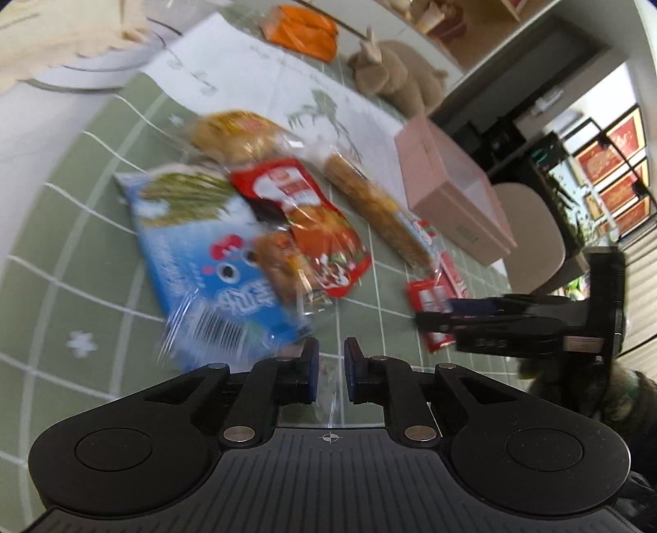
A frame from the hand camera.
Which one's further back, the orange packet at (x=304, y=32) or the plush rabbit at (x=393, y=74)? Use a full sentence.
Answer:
Between the orange packet at (x=304, y=32) and the plush rabbit at (x=393, y=74), the object deeper in the scene is the plush rabbit.
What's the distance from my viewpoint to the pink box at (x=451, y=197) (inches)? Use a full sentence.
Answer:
Seen from the camera, the pink box at (x=451, y=197) lies at a depth of 14.0 inches.
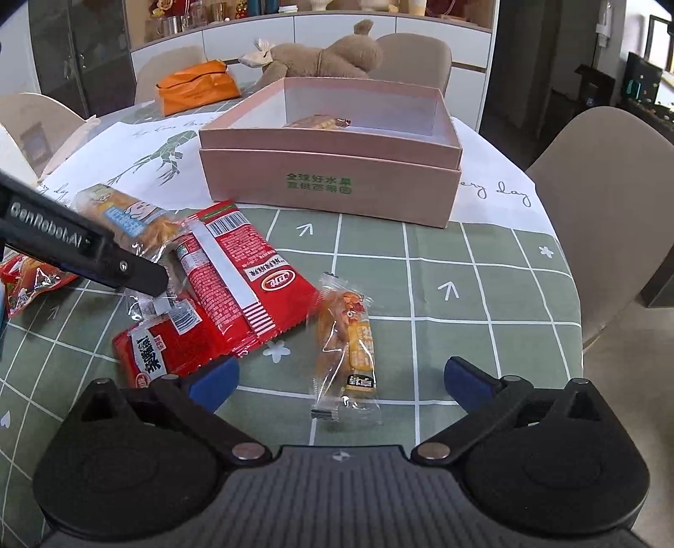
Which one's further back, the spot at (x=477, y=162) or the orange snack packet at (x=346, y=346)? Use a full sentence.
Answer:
Between the spot at (x=477, y=162) and the orange snack packet at (x=346, y=346), the object deeper in the scene is the spot at (x=477, y=162).
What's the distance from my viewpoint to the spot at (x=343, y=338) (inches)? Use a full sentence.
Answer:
Seen from the camera, the spot at (x=343, y=338) lies at a depth of 5.9 inches.
